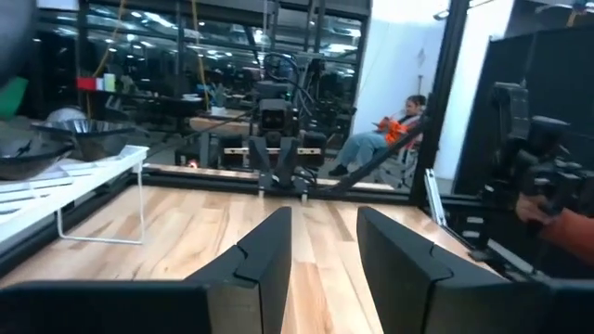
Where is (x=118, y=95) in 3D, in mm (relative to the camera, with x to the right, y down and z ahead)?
(-2386, -992, 3936)

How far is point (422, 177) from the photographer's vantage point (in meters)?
0.779

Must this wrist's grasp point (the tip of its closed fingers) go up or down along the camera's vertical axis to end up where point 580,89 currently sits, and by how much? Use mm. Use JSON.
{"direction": "up", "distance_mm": 472}

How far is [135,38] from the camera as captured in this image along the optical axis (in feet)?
12.587

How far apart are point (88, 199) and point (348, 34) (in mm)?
3691

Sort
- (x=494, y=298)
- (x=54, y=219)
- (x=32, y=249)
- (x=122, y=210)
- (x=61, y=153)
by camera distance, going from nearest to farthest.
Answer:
(x=494, y=298)
(x=61, y=153)
(x=32, y=249)
(x=54, y=219)
(x=122, y=210)

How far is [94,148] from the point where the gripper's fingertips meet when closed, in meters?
0.372

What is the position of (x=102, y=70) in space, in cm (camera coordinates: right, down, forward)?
(-257.0, -129.9, 389.2)

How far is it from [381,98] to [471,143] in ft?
4.509

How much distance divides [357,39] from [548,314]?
4.056 meters

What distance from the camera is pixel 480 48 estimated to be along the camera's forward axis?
3181 mm

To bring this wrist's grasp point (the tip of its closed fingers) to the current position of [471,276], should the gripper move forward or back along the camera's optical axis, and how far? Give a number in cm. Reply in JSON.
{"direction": "back", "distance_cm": 5.0}

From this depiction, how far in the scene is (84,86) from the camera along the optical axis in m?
3.783

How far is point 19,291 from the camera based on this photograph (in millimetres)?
35

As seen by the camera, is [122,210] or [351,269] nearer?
[351,269]

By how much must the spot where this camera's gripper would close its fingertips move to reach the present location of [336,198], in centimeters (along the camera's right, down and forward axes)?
(8.6, 5.3, 66.7)

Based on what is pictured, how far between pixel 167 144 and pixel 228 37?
64.85 inches

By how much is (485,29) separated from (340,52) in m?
1.569

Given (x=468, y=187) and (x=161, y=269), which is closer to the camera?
(x=161, y=269)

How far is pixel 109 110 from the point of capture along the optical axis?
393.0cm

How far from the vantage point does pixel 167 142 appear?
4.109 metres

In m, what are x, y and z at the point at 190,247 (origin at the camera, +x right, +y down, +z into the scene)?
(-0.173, 0.123, 0.479)

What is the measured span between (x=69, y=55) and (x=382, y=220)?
495.6 centimetres

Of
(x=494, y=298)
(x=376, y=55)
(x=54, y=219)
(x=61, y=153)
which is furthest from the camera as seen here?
(x=376, y=55)

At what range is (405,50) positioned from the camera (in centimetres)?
368.0

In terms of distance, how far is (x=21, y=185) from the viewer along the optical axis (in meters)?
0.283
